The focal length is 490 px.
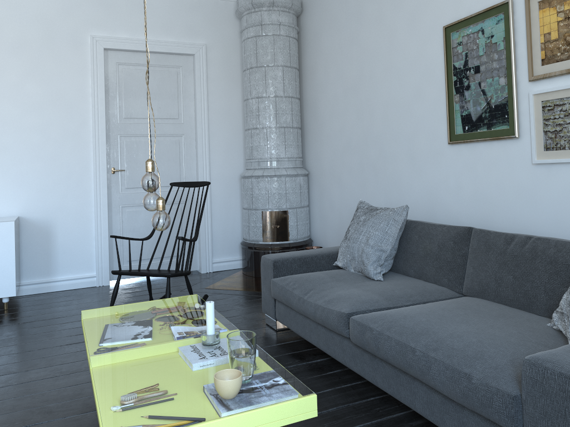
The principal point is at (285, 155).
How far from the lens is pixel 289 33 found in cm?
509

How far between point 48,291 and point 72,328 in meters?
1.31

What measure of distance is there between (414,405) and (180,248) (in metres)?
3.61

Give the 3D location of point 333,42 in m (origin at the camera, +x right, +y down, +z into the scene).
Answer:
(0.47, -1.09, 4.74)

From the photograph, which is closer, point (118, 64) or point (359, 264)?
point (359, 264)

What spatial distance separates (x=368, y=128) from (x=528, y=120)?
159 cm

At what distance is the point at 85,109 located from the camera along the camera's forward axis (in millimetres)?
4812

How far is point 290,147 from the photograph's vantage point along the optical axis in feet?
16.5

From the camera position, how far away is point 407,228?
3.20 m

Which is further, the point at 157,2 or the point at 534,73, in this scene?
the point at 157,2

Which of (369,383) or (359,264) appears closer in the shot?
(369,383)

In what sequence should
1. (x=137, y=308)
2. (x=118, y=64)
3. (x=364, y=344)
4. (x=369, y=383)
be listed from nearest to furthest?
1. (x=364, y=344)
2. (x=369, y=383)
3. (x=118, y=64)
4. (x=137, y=308)

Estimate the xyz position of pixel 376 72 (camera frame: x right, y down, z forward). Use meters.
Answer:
(0.77, -0.69, 4.11)

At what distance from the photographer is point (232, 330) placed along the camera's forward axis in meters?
9.70

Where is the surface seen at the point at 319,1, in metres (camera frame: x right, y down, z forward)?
(0.35, -1.56, 4.96)

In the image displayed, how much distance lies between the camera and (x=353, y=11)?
442 centimetres

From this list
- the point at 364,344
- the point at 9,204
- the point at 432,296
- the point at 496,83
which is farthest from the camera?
the point at 9,204

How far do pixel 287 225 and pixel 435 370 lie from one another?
3147 millimetres

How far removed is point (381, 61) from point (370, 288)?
2014 mm

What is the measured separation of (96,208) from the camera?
15.7 ft

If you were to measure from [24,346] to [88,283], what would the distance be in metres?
1.59

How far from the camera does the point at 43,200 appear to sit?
463cm

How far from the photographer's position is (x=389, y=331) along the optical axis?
2.14 m
